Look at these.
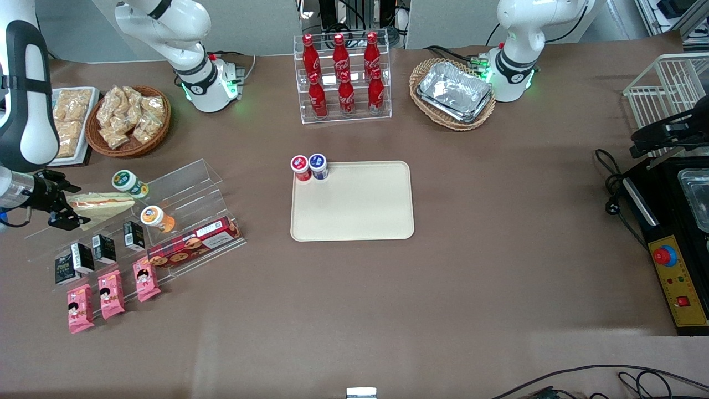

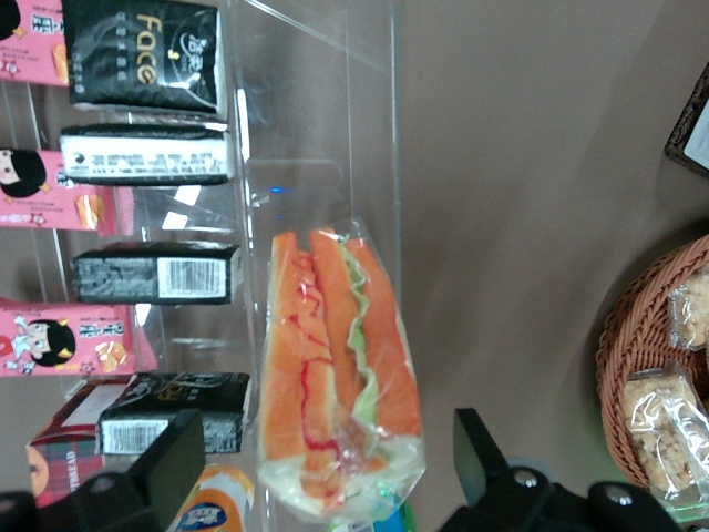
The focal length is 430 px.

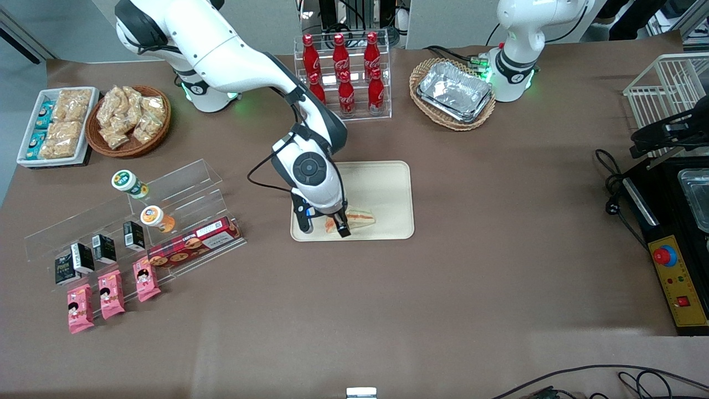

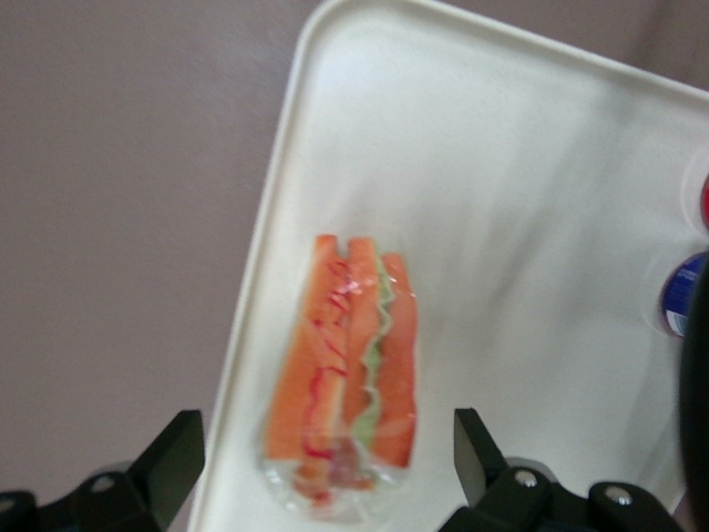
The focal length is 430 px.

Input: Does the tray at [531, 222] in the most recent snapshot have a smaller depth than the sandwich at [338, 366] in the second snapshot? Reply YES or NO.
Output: NO
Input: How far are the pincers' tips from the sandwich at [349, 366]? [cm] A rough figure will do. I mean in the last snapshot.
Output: 2
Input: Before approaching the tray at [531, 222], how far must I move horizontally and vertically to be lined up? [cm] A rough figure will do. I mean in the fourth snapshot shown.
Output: right by 10; up by 7
